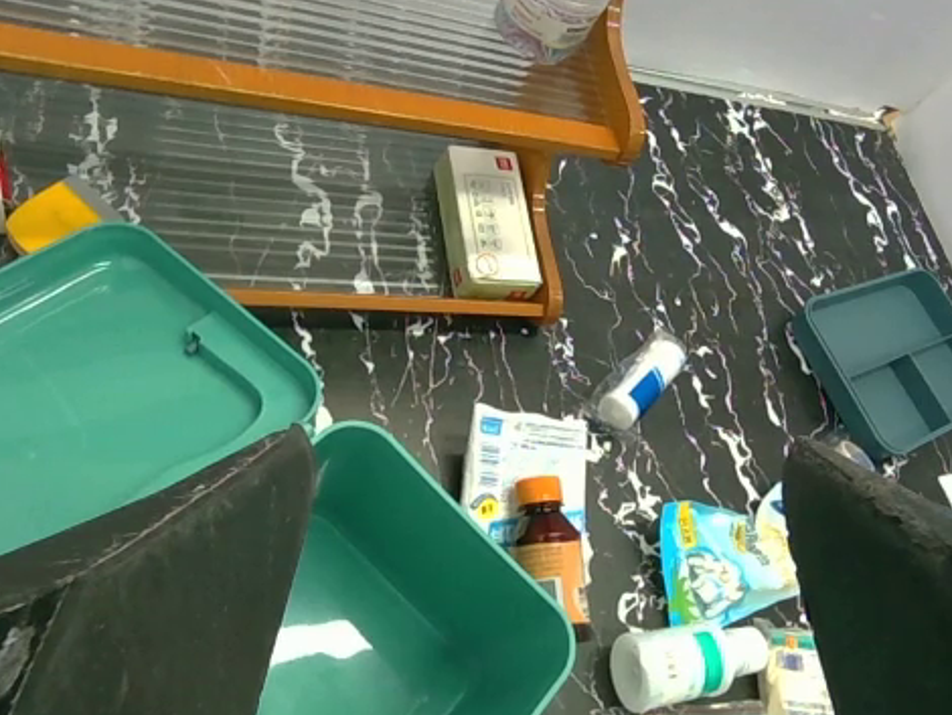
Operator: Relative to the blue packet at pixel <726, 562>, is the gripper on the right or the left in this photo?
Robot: left
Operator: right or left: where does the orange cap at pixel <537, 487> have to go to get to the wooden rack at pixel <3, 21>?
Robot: left
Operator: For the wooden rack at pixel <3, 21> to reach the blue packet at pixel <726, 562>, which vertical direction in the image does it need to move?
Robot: down
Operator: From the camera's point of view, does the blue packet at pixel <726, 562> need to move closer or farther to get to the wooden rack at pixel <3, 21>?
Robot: closer
